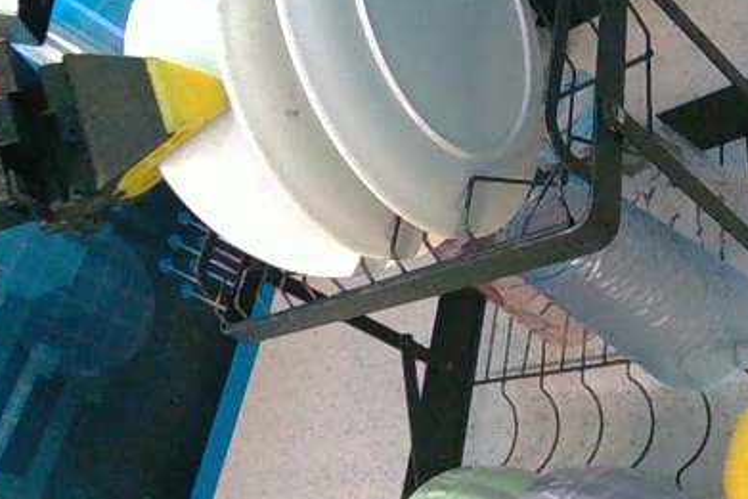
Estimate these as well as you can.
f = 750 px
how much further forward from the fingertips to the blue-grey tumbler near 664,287 10.3 inches
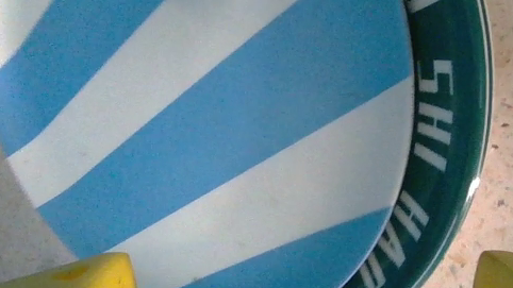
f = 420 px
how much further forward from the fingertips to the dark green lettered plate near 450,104 0.9 inches
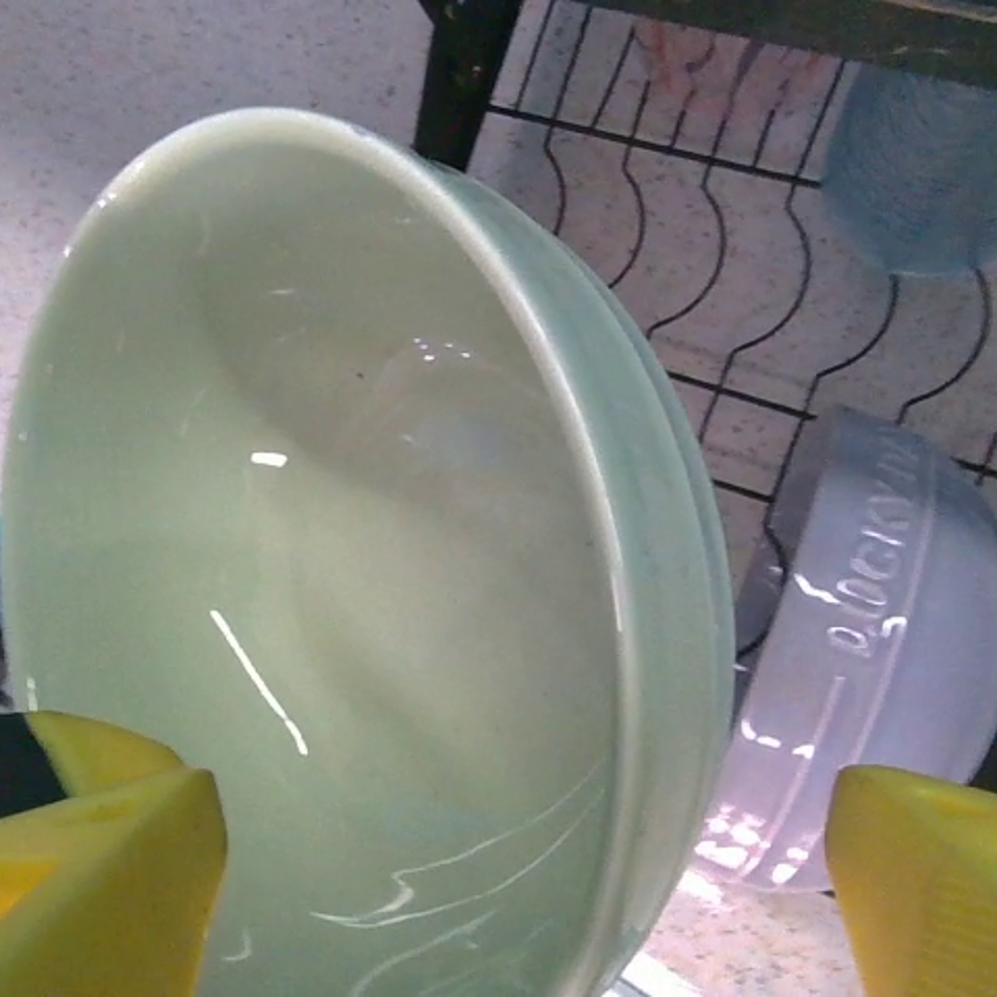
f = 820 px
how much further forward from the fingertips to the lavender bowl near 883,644 3.5 inches
